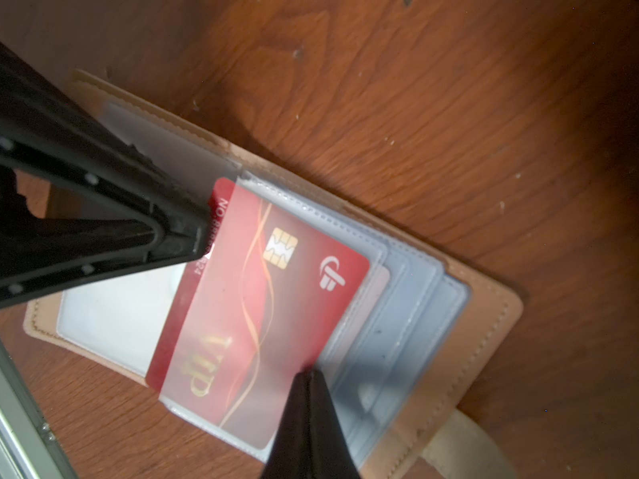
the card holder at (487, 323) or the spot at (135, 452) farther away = The spot at (135, 452).
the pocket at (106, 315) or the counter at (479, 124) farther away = The pocket.
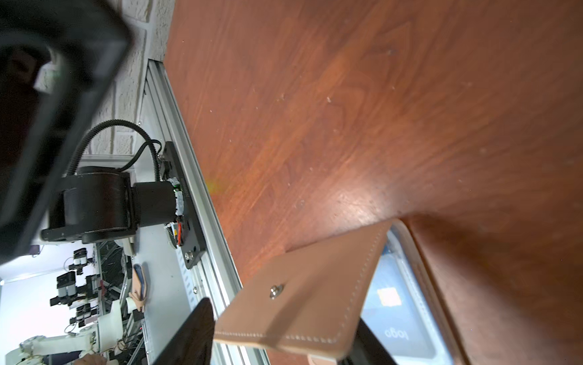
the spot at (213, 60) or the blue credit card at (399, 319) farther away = The spot at (213, 60).
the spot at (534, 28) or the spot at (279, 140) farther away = The spot at (279, 140).
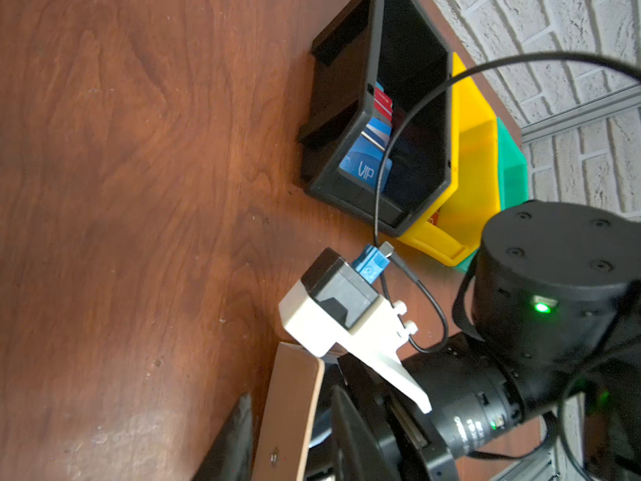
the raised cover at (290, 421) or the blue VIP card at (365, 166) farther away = The blue VIP card.
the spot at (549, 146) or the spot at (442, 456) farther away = The spot at (549, 146).
